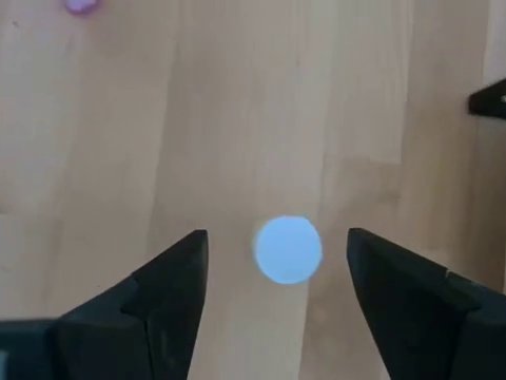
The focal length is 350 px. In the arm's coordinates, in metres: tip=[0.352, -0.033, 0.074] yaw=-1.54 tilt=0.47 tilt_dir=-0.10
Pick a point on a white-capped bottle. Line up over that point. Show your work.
White-capped bottle: pixel (288, 250)
Spot straight below the gripper: (273, 243)
Gap right in the picture ≈ 0.006 m
Gap up in the picture ≈ -0.003 m
Picture right, in the arm's axes = (cos(yaw), sin(yaw)) = (cos(-1.54), sin(-1.54)) = (0.031, -1.000)
Picture up, in the arm's axes = (-sin(yaw), cos(yaw)) = (1.000, 0.031)
Move = gap right × picture right + gap up × picture up = 0.006 × (0.031, -1.000) + (-0.003) × (1.000, 0.031) = (-0.003, -0.006) m
Goal = tip + move = (0.352, -0.033) + (-0.003, -0.006) = (0.349, -0.039) m
Distance to move = √((-0.003)² + (-0.006)²) = 0.007 m
Already lined up (within 0.02 m)? 0.007 < 0.02, so yes
